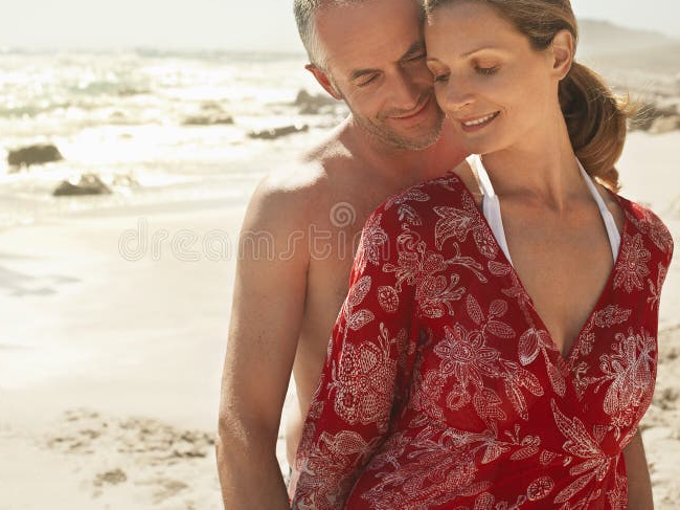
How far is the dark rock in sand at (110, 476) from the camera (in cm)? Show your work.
Edge pixels: (94, 481), (126, 474)
Actual size ≈ 13.3 cm
Size in pixels = √((126 - 94)² + (481 - 474)²) = 33 px
Focal length ≈ 940 px
Distance = focal length × actual size / size in pixels = 940 × 13.3 / 33 = 378.8 cm
